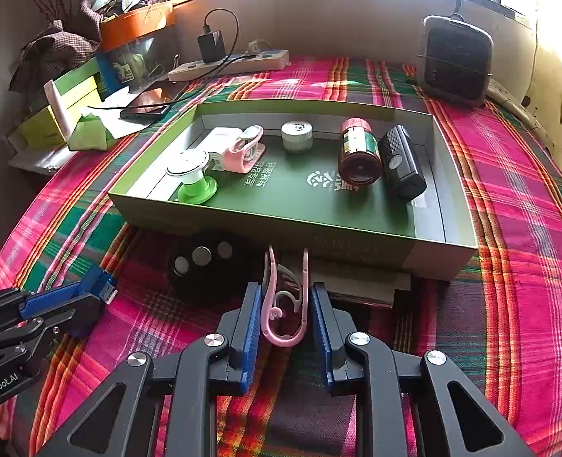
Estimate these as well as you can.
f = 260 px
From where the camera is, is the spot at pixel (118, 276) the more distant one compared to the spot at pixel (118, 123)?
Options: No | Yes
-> No
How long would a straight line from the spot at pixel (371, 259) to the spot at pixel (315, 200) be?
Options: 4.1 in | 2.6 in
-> 2.6 in
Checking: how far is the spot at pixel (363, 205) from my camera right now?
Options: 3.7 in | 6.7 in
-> 6.7 in
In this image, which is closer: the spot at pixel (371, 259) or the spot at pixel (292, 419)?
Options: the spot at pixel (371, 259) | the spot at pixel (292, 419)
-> the spot at pixel (292, 419)
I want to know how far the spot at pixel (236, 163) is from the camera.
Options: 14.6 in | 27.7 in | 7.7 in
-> 7.7 in
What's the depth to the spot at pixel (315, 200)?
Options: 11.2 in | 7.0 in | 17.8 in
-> 7.0 in
